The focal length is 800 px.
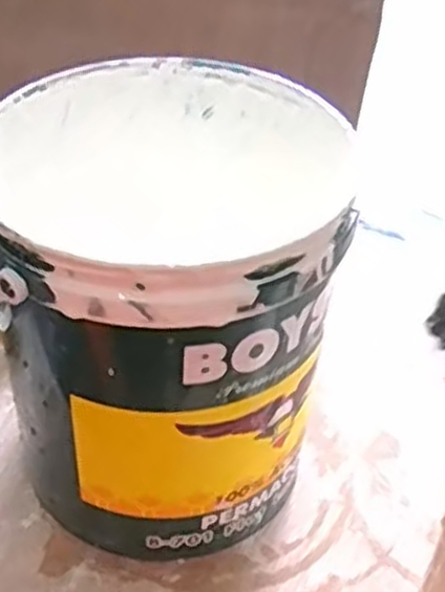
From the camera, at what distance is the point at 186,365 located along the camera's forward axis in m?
0.320

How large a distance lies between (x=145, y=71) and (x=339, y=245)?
0.502ft

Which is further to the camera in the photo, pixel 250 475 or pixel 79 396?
pixel 250 475

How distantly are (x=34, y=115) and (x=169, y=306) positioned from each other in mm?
153

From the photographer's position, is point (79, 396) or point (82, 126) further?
point (82, 126)

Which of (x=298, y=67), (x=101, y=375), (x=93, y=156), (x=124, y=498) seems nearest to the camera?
(x=101, y=375)

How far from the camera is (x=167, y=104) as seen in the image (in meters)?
0.425

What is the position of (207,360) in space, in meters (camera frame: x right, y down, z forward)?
(-0.006, 0.026, 0.321)

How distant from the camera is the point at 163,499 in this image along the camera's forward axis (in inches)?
14.94

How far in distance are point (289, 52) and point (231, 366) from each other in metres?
1.023

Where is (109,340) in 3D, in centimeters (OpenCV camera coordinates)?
(-4.5, 1.7, 31.3)

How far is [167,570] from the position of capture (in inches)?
16.23

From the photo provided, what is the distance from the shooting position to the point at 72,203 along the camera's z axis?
43.3cm

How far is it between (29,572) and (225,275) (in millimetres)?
216

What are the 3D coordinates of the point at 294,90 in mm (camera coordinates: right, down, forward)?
(34, -99, 394)

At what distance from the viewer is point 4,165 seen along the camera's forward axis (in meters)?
0.390

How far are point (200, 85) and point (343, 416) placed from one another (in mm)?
220

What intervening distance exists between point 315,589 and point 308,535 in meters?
0.032

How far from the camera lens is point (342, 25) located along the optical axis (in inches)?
48.53

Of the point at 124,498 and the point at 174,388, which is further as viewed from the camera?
the point at 124,498

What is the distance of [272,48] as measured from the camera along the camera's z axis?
126.5 cm

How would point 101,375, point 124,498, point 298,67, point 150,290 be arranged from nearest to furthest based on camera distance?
point 150,290 → point 101,375 → point 124,498 → point 298,67

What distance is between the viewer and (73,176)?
426 mm
